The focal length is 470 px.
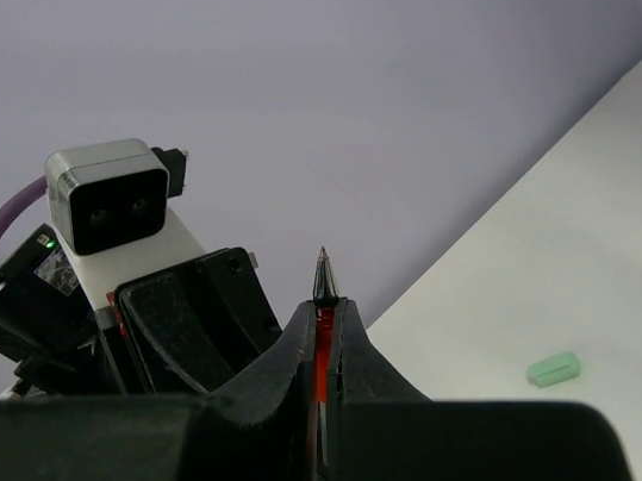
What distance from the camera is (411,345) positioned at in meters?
0.596

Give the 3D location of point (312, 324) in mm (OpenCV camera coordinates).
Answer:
(-2, 21, 120)

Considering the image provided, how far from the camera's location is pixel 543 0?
1.966 feet

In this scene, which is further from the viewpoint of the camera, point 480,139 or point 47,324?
point 480,139

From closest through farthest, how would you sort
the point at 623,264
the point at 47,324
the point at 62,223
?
the point at 62,223, the point at 47,324, the point at 623,264

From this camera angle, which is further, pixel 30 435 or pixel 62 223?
pixel 62 223

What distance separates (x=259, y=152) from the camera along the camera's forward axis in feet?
1.949

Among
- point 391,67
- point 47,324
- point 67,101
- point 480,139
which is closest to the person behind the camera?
point 47,324

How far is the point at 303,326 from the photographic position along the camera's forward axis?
0.119m

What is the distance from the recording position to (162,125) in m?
0.557

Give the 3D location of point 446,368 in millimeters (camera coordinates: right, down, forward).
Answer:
(144, 147, 531)

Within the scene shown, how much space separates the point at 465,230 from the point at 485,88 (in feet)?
0.664

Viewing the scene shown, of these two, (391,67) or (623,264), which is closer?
(623,264)

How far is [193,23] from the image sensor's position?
0.528m

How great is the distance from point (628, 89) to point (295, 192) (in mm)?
473

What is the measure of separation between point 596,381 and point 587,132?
37.1cm

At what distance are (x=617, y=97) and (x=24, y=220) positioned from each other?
2.470 ft

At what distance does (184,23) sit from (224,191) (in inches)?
7.62

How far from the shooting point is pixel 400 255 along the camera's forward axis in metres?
0.691

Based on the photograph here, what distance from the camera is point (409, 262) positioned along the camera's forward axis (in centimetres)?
69.8

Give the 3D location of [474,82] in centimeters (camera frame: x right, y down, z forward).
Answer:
(20.5, -21.0, 61.9)

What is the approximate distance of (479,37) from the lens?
599mm

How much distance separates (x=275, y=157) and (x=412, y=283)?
28.2cm
